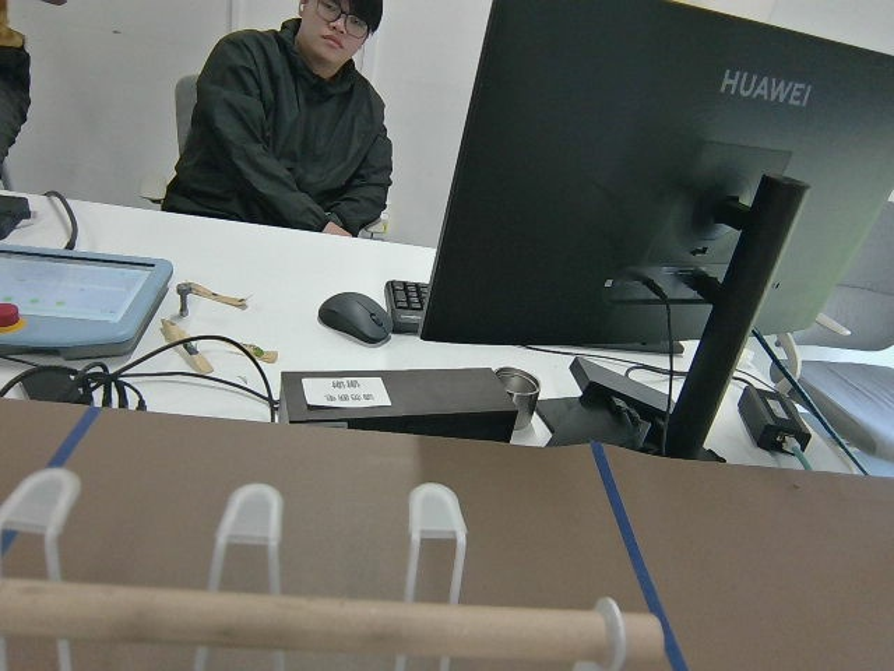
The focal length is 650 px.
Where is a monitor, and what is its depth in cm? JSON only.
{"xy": [629, 119], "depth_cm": 52.9}
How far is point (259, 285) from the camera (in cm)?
92.8
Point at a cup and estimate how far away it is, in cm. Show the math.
Position in the image: (523, 387)
Edge pixels: (513, 367), (530, 418)
Size in pixels = √((530 − 513)² + (418 − 367)²) = 54 px
True size ≈ 6.2 cm
Depth = focal length × true size ÷ size in pixels = 650 × 6.2 ÷ 54 = 74.6 cm
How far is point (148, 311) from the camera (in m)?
0.771
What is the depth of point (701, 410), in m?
0.629
